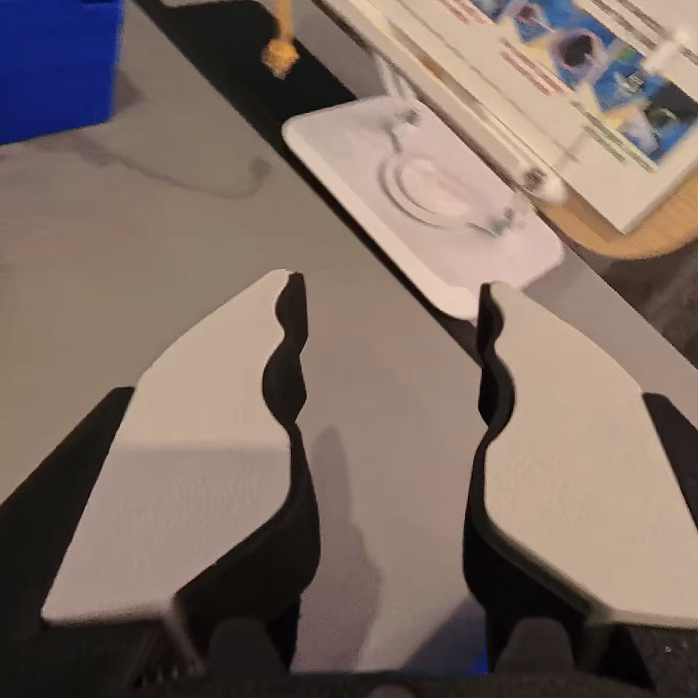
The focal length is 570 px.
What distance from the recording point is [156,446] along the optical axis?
8.3 centimetres

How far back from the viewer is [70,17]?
1.074ft

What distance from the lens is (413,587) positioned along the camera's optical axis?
1.011 ft

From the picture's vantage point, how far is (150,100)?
44.2 centimetres

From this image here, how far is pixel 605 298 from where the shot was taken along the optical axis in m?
0.479

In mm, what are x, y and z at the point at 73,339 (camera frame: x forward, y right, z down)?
(328, -150, -7)

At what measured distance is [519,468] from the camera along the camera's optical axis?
7.7 cm

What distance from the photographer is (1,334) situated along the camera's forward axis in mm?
318

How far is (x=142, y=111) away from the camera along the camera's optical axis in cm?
43.3

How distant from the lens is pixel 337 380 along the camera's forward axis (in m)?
0.361
